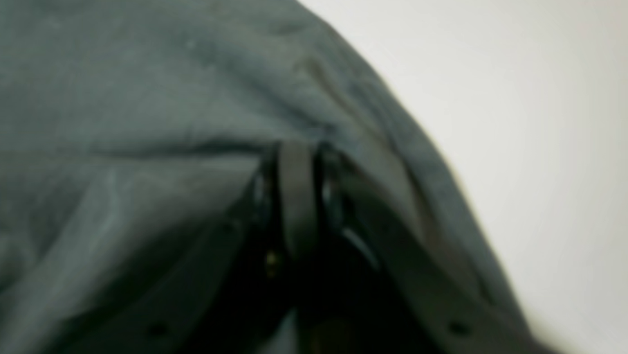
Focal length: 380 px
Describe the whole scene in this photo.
A dark, greyish item with folds and a raised seam or hem along one edge fills most of the view. A plain pale surface shows at the upper right. Dark, blurry shapes, possibly the gripper, are at the bottom centre.
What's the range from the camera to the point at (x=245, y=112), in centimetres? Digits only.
12.8
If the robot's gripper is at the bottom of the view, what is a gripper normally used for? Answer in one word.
Grasping
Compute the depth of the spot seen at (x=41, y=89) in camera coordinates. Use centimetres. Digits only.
13.8
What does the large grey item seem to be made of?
Soft woven or knitted fabric
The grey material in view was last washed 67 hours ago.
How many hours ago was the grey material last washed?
It was last washed 67 hours ago.
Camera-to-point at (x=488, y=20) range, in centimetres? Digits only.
12.3
